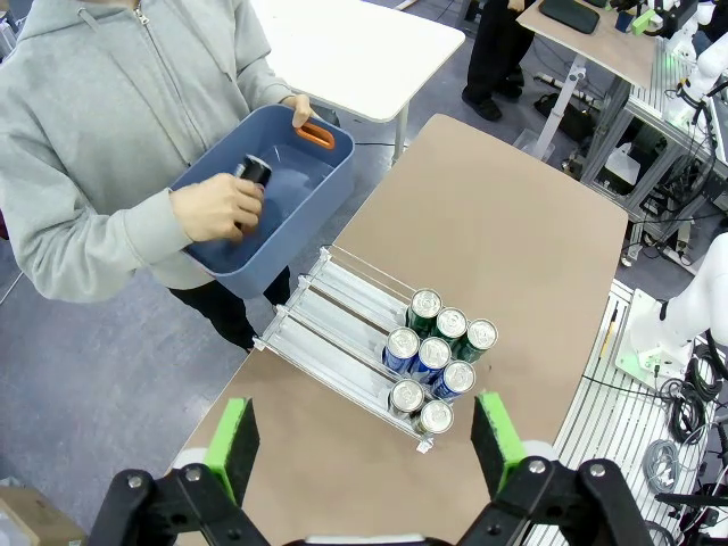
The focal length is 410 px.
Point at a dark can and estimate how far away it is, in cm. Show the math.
Position in the image: (251, 172)
Edges: (241, 165), (270, 177)
Span in pixels = √((270 - 241)² + (177 - 165)²) = 31 px
Real span ≈ 4.5 cm
Distance from the camera = focal length × real span / span in pixels = 410 × 4.5 / 31 = 59.5 cm
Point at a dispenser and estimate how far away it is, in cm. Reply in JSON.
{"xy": [330, 330], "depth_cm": 78.2}
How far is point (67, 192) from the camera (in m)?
0.42
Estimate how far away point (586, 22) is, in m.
1.35
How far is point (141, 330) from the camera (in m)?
1.69
